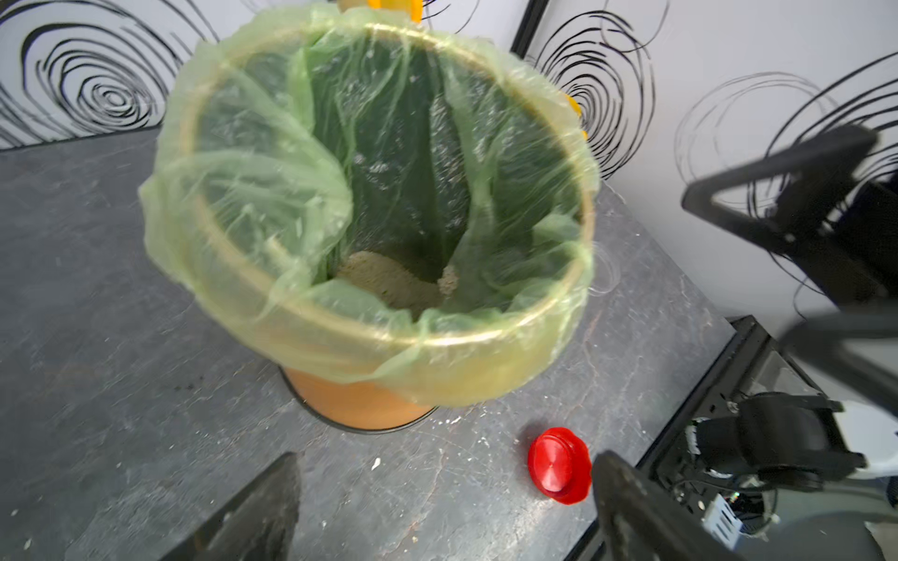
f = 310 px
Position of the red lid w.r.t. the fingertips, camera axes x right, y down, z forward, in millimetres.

(136, 152, 281)

